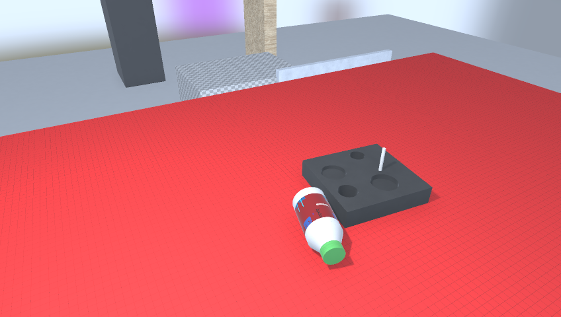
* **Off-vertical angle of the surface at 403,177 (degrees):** 90
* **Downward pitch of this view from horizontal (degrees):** 33
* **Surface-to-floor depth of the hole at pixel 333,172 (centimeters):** 0.7
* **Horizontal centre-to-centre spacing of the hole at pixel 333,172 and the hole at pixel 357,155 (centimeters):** 7.3
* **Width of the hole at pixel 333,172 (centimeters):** 4.2
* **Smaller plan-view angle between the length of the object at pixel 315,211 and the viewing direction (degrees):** 13
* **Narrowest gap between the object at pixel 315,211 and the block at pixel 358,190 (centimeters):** 1.1
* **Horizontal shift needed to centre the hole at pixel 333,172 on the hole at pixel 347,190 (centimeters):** 5.3
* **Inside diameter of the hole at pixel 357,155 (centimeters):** 2.7
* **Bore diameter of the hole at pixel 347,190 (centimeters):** 3.2
